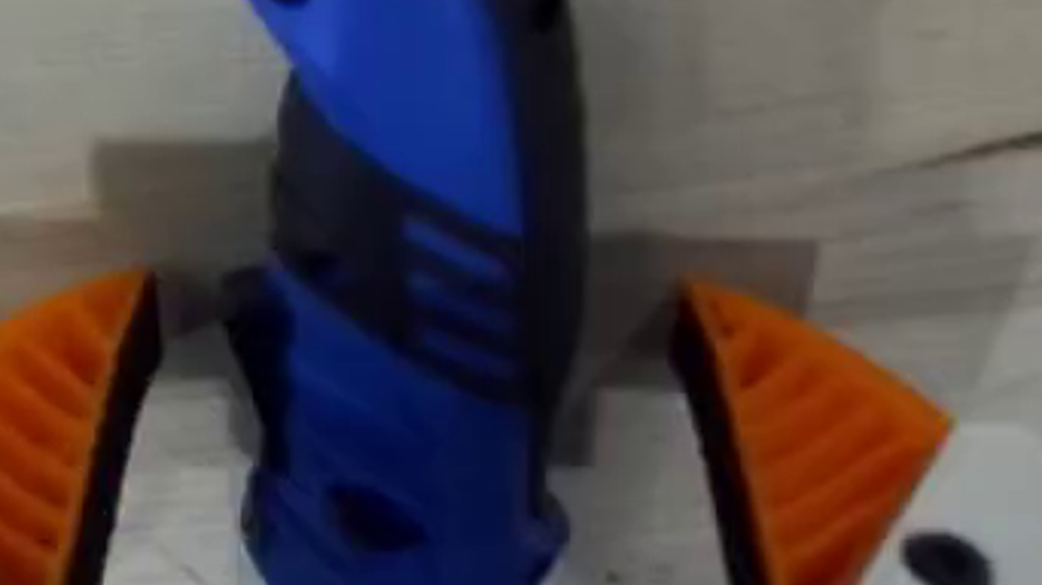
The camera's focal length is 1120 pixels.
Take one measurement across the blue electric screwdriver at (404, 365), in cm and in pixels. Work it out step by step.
Physical size ~ 5.8 cm
Edges: (242, 365), (568, 365)
Apparent size = 568 - 242 = 326 px
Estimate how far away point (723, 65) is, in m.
0.18
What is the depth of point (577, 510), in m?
0.23
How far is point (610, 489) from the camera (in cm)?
22.8
